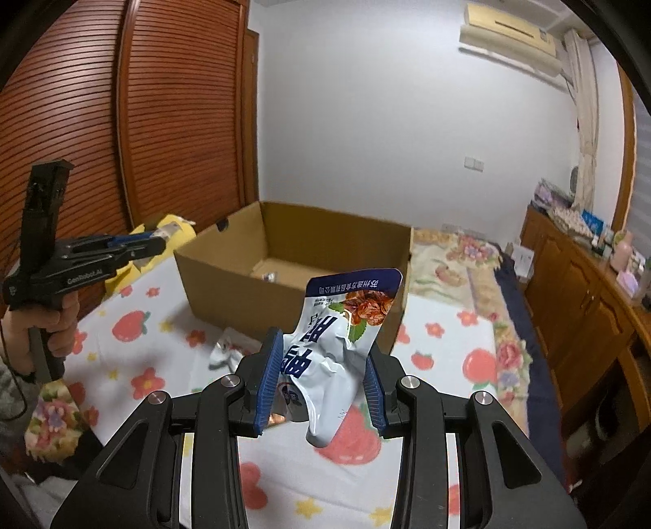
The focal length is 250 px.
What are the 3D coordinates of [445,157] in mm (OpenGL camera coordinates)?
(1018, 901, -1681)

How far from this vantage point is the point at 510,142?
1.369 meters

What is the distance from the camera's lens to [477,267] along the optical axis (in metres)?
1.060

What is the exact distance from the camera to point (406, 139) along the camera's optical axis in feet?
5.676

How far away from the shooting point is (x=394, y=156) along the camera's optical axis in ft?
6.033

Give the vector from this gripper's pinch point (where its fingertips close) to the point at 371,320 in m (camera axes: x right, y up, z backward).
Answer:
(0.022, 0.014, 0.023)

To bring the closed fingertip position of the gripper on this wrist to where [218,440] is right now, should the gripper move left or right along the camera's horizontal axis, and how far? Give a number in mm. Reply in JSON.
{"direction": "left", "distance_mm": 28}

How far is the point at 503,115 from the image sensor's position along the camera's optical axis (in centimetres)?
128.5

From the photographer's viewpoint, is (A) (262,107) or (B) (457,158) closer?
(B) (457,158)

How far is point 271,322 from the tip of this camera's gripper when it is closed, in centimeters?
18.1

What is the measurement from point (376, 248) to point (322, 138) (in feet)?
6.158

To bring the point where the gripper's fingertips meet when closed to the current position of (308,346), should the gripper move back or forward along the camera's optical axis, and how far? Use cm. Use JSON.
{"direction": "back", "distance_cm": 2.2}

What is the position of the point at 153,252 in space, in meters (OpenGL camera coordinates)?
(-0.164, 0.017, -0.209)

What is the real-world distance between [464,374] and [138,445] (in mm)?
368

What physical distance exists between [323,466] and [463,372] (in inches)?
8.98

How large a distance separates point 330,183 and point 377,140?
1.892ft

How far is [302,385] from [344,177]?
2182 millimetres

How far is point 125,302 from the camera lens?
0.382 m

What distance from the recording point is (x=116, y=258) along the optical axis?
0.520 feet

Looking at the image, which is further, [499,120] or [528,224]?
[528,224]

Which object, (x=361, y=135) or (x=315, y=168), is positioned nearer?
(x=361, y=135)

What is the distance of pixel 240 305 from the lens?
30.3 centimetres

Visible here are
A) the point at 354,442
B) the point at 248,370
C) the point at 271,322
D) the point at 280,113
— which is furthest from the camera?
the point at 280,113

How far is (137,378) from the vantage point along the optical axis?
0.841 feet

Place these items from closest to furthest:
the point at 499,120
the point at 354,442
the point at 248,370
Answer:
1. the point at 248,370
2. the point at 354,442
3. the point at 499,120

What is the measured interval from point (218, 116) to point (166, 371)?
3.868 ft

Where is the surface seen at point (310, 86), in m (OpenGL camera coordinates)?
(-0.070, 1.576, -1.733)
